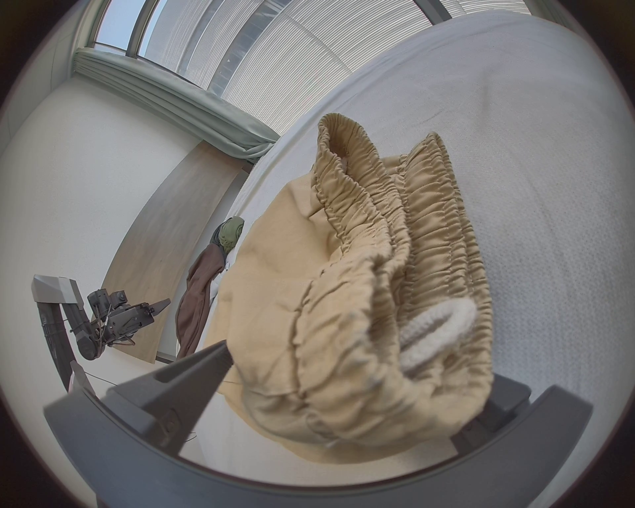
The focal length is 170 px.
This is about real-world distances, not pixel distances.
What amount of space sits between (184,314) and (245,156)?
1132mm

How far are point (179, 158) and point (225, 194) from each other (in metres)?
0.44

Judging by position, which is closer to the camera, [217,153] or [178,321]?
[178,321]

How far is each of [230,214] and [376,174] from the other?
0.91m

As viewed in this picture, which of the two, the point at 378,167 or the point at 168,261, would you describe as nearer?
the point at 378,167

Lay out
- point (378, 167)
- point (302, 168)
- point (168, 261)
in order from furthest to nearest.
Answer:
point (168, 261) > point (302, 168) > point (378, 167)

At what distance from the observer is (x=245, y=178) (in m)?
1.21

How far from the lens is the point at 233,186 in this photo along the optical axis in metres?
1.13

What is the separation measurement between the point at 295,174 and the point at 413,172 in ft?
0.89

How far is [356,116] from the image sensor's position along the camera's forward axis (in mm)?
230

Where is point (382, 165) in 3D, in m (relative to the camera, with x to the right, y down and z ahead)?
(0.036, -0.049, 0.084)

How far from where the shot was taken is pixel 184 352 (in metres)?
0.35

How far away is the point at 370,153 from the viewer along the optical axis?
0.09m

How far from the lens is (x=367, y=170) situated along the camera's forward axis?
8.6 cm

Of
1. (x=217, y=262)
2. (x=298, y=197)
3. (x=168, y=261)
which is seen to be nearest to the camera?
(x=298, y=197)

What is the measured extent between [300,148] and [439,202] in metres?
0.41

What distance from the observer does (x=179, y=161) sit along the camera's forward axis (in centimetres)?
88.7

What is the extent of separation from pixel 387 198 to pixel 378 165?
0.02 m

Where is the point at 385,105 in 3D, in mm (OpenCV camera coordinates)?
(94, -205, 178)

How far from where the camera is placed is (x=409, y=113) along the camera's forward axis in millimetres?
133

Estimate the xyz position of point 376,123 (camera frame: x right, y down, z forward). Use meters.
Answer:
(0.073, -0.161, 0.172)

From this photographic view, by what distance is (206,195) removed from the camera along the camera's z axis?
968 millimetres

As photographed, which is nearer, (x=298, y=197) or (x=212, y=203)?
(x=298, y=197)
